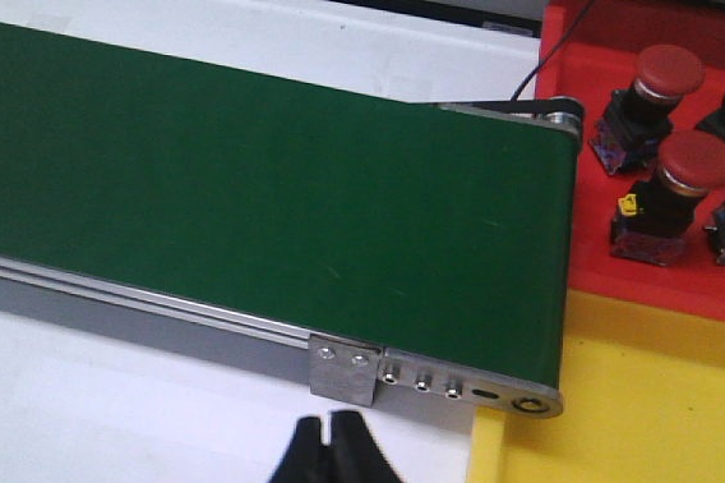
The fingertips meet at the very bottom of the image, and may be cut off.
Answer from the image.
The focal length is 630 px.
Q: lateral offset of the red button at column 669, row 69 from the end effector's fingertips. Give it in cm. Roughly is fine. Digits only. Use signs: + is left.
-19
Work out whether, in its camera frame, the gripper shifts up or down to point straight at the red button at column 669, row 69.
up
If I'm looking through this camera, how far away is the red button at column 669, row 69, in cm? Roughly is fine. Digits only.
36
